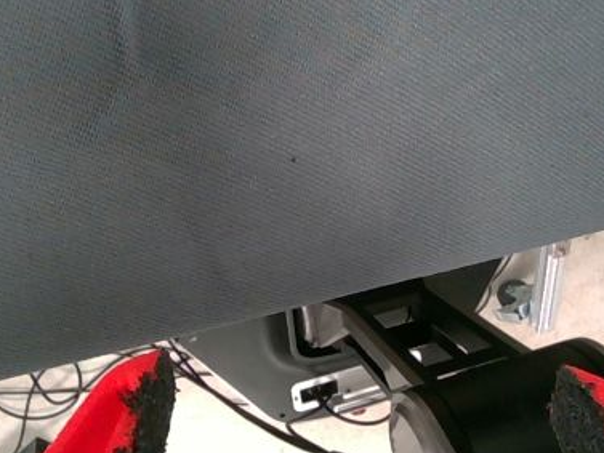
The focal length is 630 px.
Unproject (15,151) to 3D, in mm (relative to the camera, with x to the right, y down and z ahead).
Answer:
(-57, -15, 125)

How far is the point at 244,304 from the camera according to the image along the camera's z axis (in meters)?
0.157

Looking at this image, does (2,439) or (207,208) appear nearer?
(207,208)

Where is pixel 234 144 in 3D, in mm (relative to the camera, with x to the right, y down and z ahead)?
(-15, -18, 138)

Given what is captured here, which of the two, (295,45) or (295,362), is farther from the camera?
(295,362)

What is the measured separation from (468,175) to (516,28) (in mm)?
37

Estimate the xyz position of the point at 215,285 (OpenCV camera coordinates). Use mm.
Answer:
(-21, 14, 152)

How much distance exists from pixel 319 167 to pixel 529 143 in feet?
0.187

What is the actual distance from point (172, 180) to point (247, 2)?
0.041 m

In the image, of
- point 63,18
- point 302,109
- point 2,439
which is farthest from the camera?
point 2,439

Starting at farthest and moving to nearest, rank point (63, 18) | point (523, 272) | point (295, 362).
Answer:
point (523, 272), point (295, 362), point (63, 18)

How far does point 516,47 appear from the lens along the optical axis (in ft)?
0.483

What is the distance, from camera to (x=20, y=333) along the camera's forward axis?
0.142 m

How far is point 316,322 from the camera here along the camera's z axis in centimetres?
82.4

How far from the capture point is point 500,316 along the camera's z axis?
1310mm

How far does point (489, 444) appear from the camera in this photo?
43.9 cm

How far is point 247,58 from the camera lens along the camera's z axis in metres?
0.130

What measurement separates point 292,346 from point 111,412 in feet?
2.696

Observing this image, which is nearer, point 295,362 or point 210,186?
point 210,186

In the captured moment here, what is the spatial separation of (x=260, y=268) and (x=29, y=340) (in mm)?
56

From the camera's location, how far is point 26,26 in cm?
11.6

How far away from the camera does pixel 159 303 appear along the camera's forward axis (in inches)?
5.88
